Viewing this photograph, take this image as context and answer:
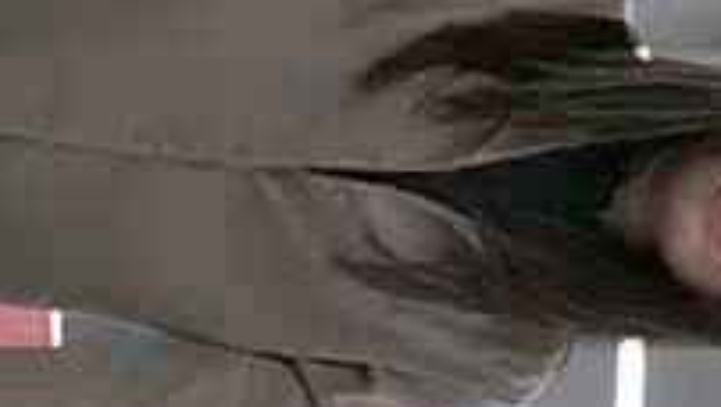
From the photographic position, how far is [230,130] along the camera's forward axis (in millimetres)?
591

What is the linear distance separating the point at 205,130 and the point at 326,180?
0.330 feet

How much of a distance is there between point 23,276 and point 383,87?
333mm

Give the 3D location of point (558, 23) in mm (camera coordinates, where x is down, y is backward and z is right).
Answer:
(-135, -606, 147)

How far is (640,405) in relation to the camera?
3.993m

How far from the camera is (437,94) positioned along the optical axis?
595 millimetres

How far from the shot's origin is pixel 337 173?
0.601 meters

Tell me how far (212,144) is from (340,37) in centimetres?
12.6

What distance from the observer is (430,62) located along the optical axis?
1.971 feet

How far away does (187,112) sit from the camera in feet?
1.937

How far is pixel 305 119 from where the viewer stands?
0.593 m

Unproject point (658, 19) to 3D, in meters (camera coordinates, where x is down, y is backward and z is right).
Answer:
(-0.534, -2.375, 0.865)

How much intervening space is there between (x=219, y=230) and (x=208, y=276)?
3.8cm

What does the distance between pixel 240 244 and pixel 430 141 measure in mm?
163

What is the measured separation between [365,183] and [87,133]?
22.0 centimetres

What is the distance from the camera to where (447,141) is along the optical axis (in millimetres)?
588

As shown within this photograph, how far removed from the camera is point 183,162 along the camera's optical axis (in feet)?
1.958

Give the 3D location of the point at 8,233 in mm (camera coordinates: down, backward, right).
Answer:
(25, -610, -288)
